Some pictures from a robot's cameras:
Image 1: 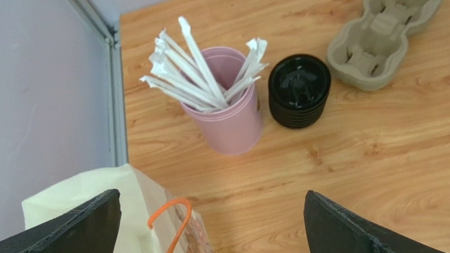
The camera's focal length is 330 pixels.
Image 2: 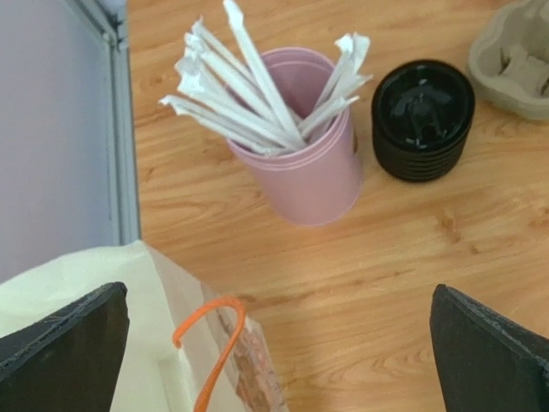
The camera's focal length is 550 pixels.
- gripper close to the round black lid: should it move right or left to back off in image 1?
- left
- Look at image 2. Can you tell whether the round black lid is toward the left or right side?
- right
